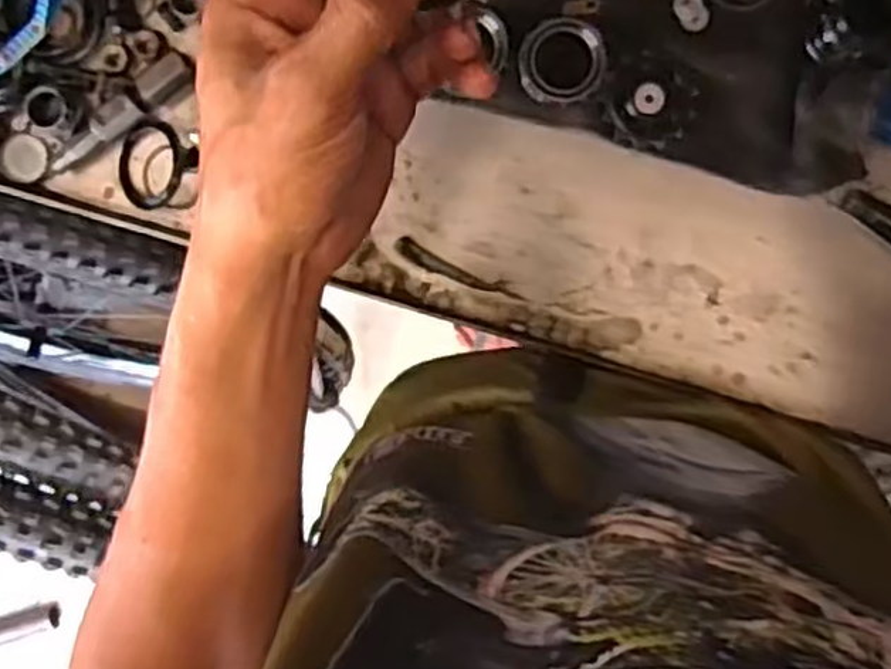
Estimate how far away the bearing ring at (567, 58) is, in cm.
50.0
